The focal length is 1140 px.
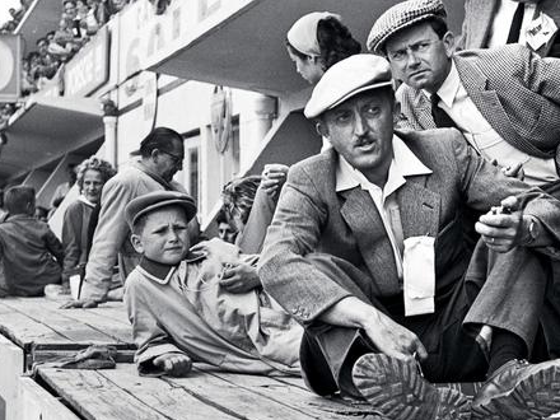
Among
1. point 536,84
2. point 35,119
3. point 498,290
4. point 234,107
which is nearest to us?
point 498,290

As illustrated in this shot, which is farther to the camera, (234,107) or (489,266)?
(234,107)

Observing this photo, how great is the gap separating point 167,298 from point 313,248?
4.12ft

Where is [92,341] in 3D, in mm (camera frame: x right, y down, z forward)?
(-799, 561, 4831)

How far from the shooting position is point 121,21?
16.1 meters

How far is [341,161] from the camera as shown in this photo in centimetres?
326

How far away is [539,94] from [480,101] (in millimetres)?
183

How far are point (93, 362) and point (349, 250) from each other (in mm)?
1455

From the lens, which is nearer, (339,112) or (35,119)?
(339,112)

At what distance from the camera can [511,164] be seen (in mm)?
3701

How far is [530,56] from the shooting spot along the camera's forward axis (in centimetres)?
365

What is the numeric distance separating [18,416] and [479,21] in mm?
2289

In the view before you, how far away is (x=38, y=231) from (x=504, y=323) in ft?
20.9

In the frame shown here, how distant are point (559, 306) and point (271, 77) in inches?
188

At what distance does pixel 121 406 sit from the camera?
3.26m

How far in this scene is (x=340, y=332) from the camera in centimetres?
297

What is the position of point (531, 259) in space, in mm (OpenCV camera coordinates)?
(670, 131, 3066)

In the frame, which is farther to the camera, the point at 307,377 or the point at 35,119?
the point at 35,119

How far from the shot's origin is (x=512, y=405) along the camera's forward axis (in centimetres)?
269

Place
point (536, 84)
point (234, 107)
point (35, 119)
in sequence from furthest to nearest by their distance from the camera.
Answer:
1. point (35, 119)
2. point (234, 107)
3. point (536, 84)

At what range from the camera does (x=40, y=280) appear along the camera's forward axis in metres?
8.88

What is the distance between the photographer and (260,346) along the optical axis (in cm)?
426

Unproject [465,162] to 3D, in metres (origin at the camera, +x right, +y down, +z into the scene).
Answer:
(0.53, -0.14, 3.27)
